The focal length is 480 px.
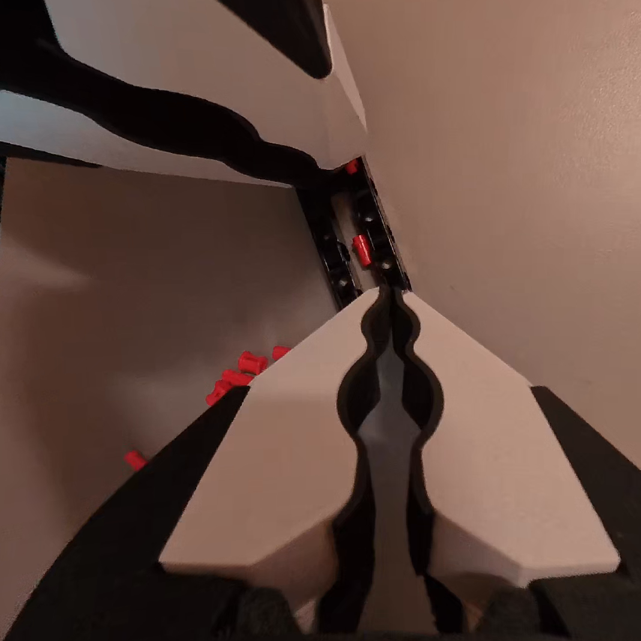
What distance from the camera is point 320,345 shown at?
0.11 meters

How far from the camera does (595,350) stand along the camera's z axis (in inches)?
5.45

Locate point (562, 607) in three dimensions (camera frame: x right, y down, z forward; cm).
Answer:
(3.0, 3.5, 5.4)

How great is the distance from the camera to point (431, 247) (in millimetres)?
156

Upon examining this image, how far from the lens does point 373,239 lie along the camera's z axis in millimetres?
158

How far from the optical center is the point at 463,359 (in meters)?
0.10

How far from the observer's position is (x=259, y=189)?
6.94 inches

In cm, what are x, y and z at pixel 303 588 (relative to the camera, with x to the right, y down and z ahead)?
(-0.2, 3.9, 6.9)

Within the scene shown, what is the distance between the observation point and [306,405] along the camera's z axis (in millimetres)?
90

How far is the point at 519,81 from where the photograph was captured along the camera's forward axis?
14.4cm

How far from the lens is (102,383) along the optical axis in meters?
0.20
